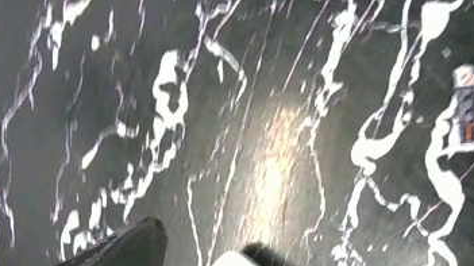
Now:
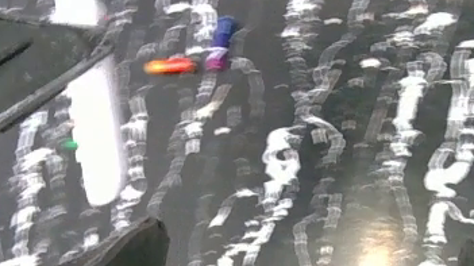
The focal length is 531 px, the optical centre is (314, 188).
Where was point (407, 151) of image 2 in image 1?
[324, 109]
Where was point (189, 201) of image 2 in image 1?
[46, 131]
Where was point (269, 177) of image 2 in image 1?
[156, 116]
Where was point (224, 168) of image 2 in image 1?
[92, 94]
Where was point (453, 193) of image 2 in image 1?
[374, 170]
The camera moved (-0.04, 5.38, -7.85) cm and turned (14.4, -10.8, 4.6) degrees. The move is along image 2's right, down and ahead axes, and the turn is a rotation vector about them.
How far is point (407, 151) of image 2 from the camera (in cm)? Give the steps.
Same point in image 1: (324, 109)
Lens distortion: small
Without the rotation = (324, 109) rotated by (-14.4, 10.8, -4.6) degrees = (425, 239)
Shift in y = 239 - 151 = 88 px
Pixels from centre = 239 - 188 = 51 px
Depth = (focal length · move down - pixels from centre · move ahead) / shift = (531 · 5.38 - 51 · (-7.85)) / 88 = (2856.78 - (-400.35)) / 88 = 3257.13 / 88 = 37.0 cm
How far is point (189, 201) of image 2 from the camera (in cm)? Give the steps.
Same point in image 1: (46, 131)
Lens distortion: small
Without the rotation = (46, 131) rotated by (-14.4, 10.8, -4.6) degrees = (162, 281)
Shift in y = 281 - 201 = 80 px
Pixels from centre = 281 - 188 = 93 px
Depth = (focal length · move down - pixels from centre · move ahead) / shift = (531 · 5.38 - 93 · (-7.85)) / 80 = (2856.78 - (-730.05)) / 80 = 3586.83 / 80 = 44.8 cm
